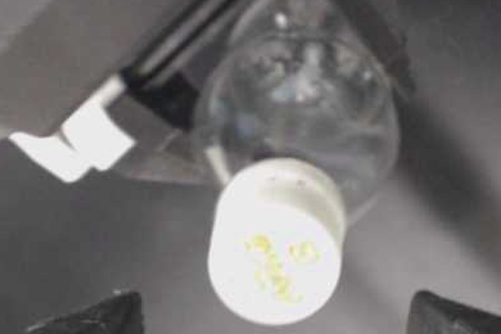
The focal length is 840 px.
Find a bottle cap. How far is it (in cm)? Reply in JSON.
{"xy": [276, 247], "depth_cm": 19.1}
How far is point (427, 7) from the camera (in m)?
0.356
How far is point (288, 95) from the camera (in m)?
0.241
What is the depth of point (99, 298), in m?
0.446
